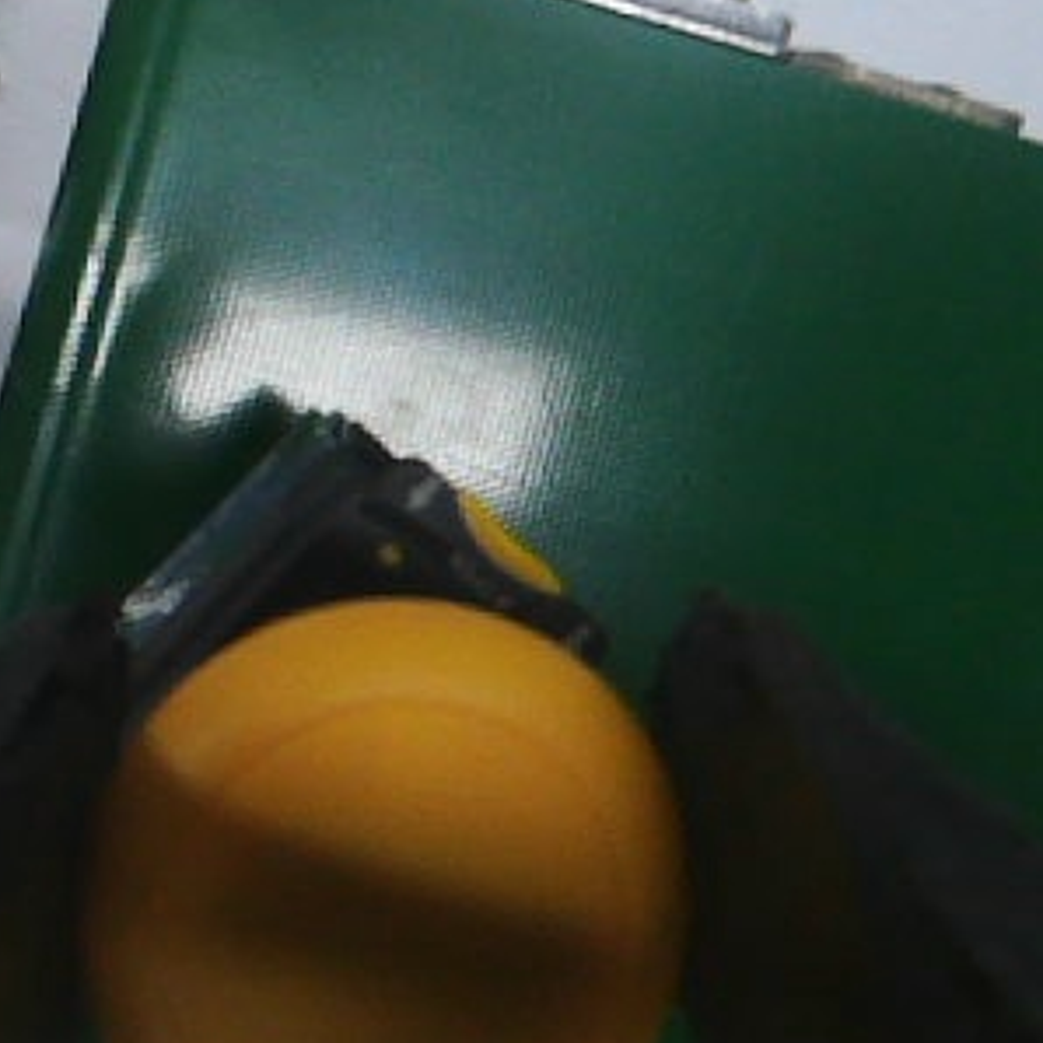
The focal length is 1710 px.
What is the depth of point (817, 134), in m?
0.209
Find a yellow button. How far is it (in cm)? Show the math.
Position in the image: (386, 915)
Edge pixels: (92, 876), (681, 938)
Size in pixels = √((681 - 92)² + (938 - 876)²) = 592 px
Physical size ≈ 3.9 cm
Distance = focal length · physical size / size in pixels = 1710 · 3.9 / 592 = 11.3 cm
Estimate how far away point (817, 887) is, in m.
0.096
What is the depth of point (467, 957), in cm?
11.1
